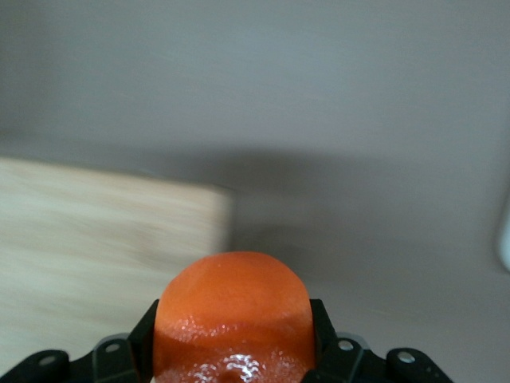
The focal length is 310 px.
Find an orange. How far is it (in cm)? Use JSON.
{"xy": [234, 322], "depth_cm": 12.5}
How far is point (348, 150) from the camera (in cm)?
23.3
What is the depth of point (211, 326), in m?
0.124
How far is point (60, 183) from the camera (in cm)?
23.2
